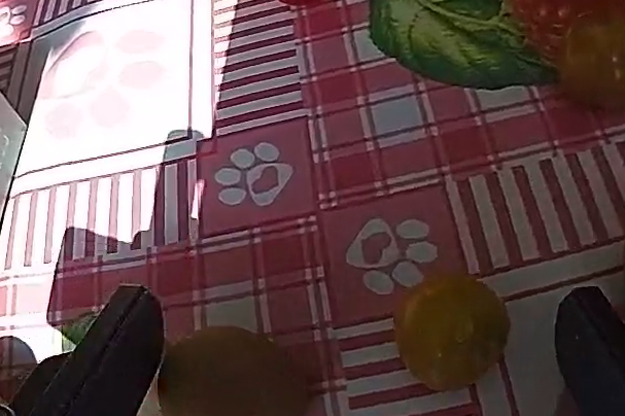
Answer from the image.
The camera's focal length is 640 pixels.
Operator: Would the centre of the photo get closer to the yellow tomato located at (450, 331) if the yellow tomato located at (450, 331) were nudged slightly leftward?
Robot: yes
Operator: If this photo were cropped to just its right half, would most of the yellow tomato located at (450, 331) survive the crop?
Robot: yes
